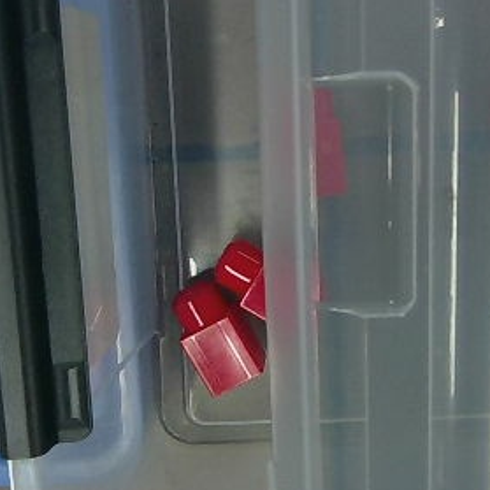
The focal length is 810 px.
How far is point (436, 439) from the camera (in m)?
0.484
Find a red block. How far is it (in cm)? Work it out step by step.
Location: (225, 352)
Edges: (187, 288), (243, 382)
Size in pixels = √((243 - 187)² + (382 - 288)²) = 109 px
Actual size ≈ 5.8 cm
Depth = focal length · actual size / size in pixels = 810 · 5.8 / 109 = 43.1 cm
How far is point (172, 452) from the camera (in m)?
0.481
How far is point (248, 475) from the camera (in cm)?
48.5
